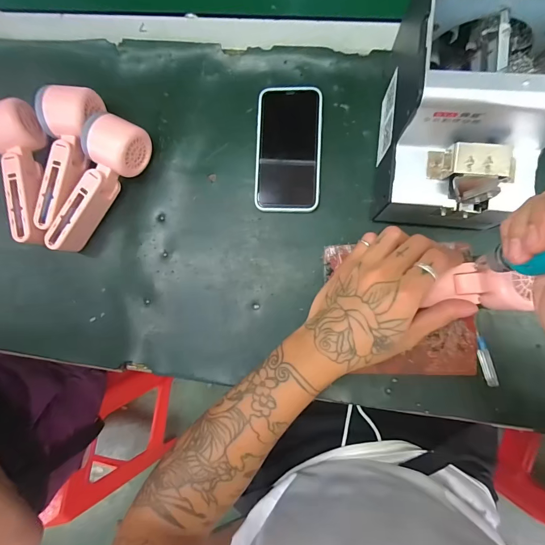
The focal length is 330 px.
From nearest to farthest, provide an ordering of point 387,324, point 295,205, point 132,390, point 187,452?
point 387,324, point 187,452, point 295,205, point 132,390

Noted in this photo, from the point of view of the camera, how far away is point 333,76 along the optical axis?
38.7 cm

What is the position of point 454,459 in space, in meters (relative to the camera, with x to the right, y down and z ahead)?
(0.252, 0.259, 0.458)

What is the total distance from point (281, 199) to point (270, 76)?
0.497 feet

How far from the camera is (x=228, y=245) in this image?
15.58 inches

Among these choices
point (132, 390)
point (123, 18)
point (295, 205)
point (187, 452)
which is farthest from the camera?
point (132, 390)

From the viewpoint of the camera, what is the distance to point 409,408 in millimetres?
369

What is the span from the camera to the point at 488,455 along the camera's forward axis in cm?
48.2

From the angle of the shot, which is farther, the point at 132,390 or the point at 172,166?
the point at 132,390

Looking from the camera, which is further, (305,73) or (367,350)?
(305,73)

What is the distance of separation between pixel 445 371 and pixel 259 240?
9.36 inches

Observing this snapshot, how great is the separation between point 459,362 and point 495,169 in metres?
0.178

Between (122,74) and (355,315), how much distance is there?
1.302 feet

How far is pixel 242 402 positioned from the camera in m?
0.309

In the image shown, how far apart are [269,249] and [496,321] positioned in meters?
0.254

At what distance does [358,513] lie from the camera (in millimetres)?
347

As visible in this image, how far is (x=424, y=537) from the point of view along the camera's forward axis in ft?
1.026

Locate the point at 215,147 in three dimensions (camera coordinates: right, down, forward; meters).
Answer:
(-0.068, -0.151, 0.400)

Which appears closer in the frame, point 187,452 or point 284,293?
point 187,452

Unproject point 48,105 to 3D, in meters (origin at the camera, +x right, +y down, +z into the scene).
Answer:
(-0.242, -0.181, 0.358)

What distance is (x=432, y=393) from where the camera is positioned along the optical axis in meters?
0.366

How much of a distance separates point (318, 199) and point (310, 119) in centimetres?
9.4

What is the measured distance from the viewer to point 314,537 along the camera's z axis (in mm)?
317
